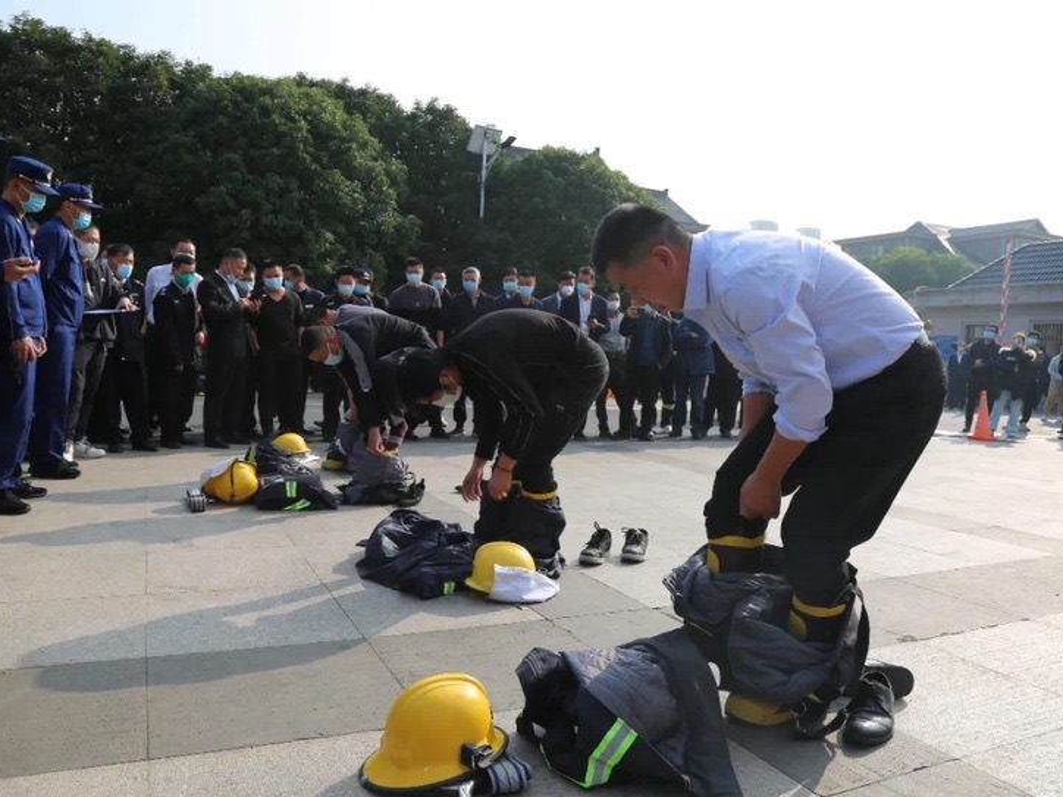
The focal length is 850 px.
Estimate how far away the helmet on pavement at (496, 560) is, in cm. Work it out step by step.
Endpoints: (465, 584), (527, 551)
Actual span ≈ 37.6 cm
Span in the image = √((527 − 465)² + (584 − 551)²) = 70 px
Distance = focal length × actual span ÷ span in the image = 850 × 37.6 ÷ 70 = 456.6 cm
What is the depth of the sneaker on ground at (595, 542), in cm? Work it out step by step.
Endpoints: (606, 528), (588, 566)
Actual span ≈ 27.7 cm
Span in the image = √((606 − 588)² + (566 − 528)²) = 42 px
Distance = focal length × actual span ÷ span in the image = 850 × 27.7 ÷ 42 = 560.6 cm
